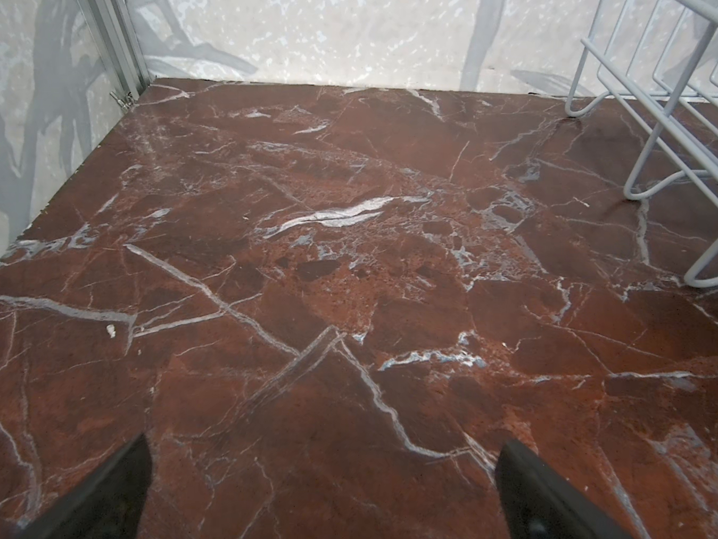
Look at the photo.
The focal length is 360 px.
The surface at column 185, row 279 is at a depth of 21.3 centimetres.
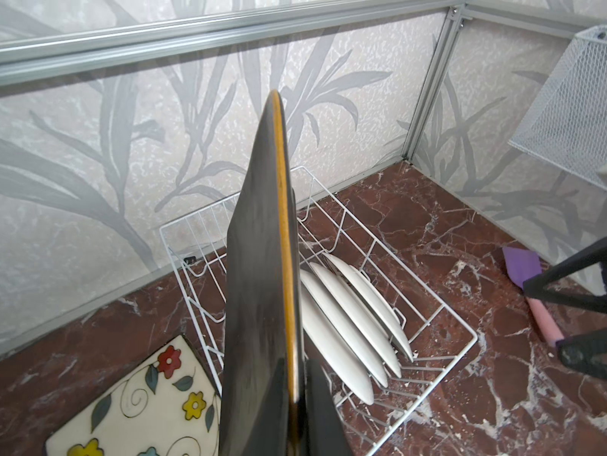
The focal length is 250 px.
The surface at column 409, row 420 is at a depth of 40.0 centimetres.
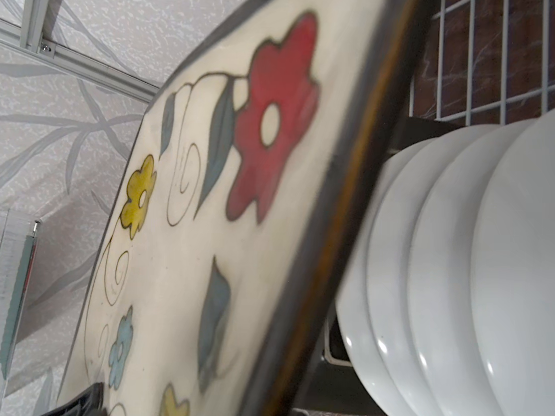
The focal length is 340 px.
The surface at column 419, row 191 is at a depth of 22.2 centimetres.
